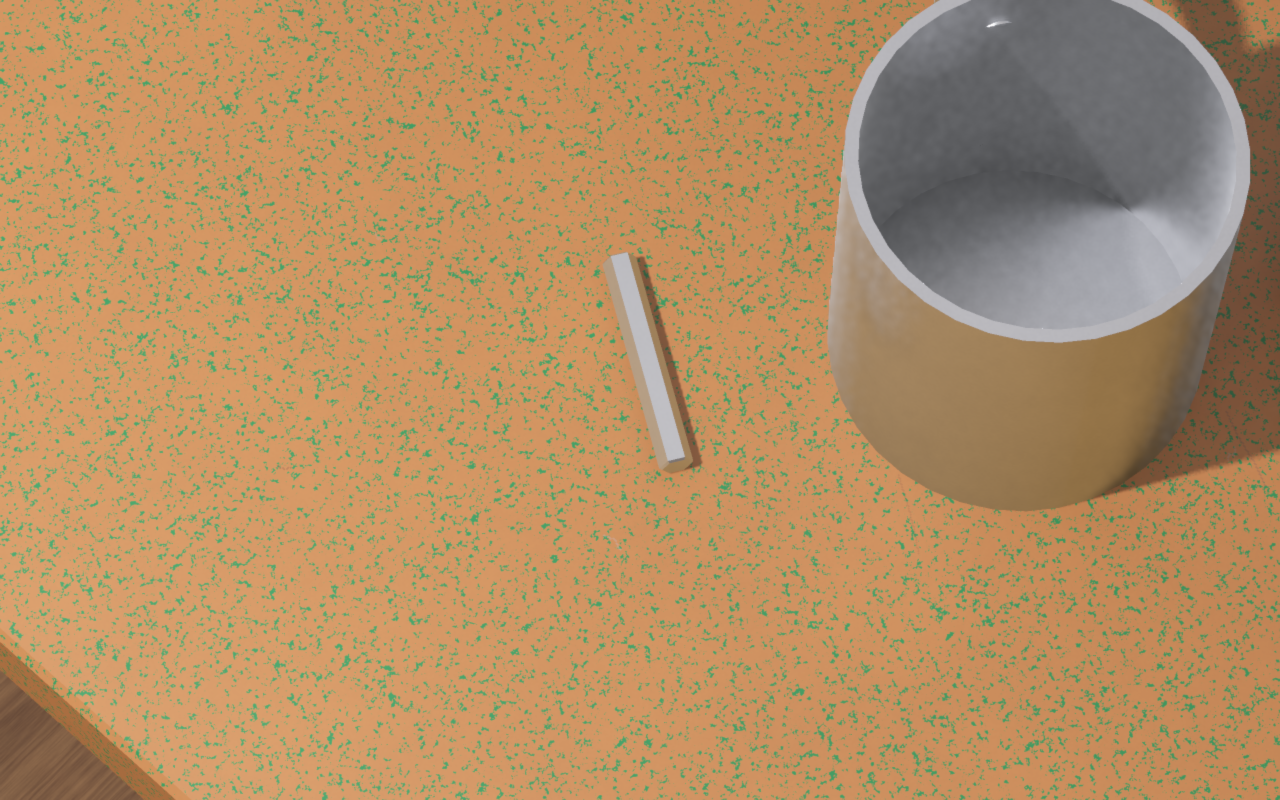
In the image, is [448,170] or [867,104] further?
[448,170]

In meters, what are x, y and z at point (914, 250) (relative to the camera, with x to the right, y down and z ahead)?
(0.064, -0.035, 1.221)

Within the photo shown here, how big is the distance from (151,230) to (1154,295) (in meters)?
0.235

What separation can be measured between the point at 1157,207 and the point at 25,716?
32.79 inches

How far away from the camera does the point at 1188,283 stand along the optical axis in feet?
3.664

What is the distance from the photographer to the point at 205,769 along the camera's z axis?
46.27 inches

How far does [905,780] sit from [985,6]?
17.4 centimetres

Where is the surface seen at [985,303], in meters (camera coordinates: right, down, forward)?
(0.080, -0.022, 1.216)

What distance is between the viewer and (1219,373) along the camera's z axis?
1214 mm

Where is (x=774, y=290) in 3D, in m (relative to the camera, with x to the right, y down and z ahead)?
(0.031, -0.026, 1.222)

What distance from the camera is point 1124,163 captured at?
1207mm

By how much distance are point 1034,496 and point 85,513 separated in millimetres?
217

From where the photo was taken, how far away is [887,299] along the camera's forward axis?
113.1cm

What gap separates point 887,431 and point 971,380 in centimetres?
5.6

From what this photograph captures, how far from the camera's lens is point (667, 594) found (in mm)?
1192

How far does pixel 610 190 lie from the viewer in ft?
4.040

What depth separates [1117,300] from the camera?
3.992 ft

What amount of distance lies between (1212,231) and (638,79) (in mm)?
152

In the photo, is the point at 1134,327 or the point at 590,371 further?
the point at 590,371

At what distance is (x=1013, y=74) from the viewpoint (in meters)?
1.183

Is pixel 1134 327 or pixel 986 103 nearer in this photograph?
pixel 1134 327
